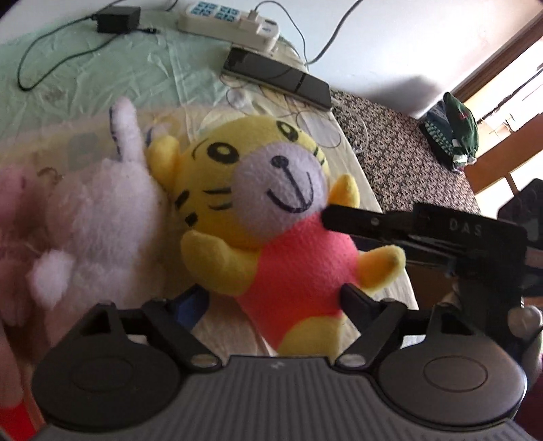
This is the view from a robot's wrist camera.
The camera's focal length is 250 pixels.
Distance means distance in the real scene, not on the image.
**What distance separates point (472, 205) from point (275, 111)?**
approx. 973 millimeters

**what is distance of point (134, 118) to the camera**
approx. 128 millimeters

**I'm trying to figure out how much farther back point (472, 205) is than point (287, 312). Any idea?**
approx. 690 millimeters

